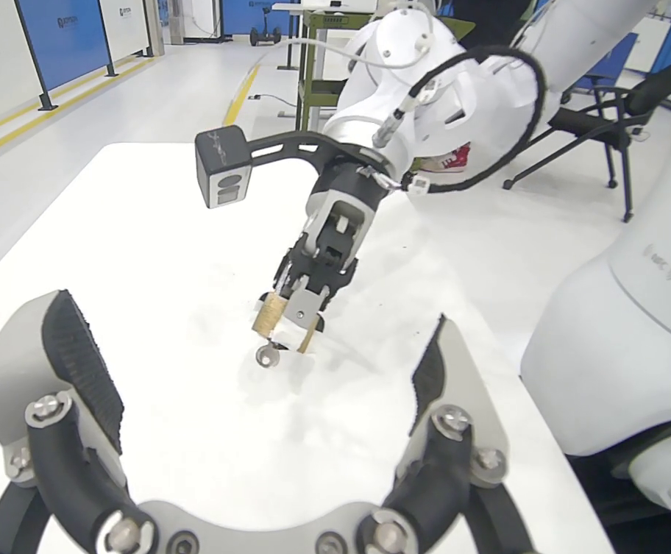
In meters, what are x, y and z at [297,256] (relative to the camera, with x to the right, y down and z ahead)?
(-0.028, -0.015, 0.258)

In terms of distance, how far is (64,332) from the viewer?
8.6 centimetres

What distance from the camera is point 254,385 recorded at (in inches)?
12.12

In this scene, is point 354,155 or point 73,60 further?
point 73,60

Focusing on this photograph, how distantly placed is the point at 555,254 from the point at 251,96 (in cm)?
303.7

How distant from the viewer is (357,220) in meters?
0.273

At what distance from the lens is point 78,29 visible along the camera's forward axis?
10.284 ft

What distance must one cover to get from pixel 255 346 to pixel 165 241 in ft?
0.736

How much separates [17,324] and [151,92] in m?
4.261

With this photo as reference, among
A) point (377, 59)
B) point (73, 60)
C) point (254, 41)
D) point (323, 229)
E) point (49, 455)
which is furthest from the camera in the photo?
point (254, 41)

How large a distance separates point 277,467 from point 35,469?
0.731 feet

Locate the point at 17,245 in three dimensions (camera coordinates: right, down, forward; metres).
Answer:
(-0.425, -0.047, 0.400)

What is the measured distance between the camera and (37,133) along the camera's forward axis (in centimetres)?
235.3

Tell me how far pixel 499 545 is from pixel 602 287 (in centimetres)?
39.6

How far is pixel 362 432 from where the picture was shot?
0.958 feet

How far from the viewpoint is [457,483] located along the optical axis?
77mm

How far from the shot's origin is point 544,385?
446 mm

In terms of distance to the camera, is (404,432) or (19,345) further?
(404,432)

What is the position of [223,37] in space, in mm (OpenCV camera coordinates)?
(-1673, -3652, 5266)

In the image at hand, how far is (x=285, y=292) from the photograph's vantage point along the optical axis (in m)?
0.266

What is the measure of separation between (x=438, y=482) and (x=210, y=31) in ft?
21.439

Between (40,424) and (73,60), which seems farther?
(73,60)

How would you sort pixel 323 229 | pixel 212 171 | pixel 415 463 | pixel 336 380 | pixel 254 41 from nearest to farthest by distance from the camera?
1. pixel 415 463
2. pixel 212 171
3. pixel 323 229
4. pixel 336 380
5. pixel 254 41
